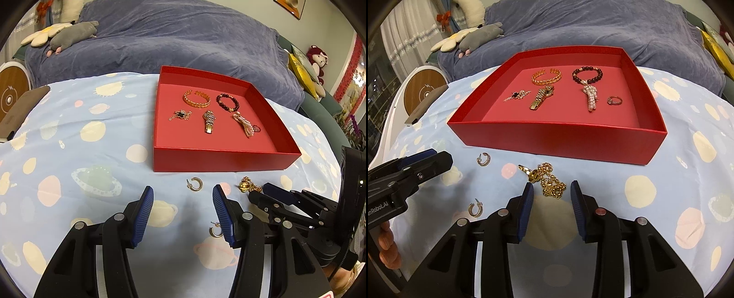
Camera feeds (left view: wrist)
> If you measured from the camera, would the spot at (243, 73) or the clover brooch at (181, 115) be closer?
clover brooch at (181, 115)
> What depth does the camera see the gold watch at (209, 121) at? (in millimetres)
241
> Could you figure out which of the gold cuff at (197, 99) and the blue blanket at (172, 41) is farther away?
blue blanket
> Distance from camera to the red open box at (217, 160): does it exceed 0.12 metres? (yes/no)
yes
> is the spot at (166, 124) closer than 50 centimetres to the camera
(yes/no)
yes
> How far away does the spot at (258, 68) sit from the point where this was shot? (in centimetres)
74.3
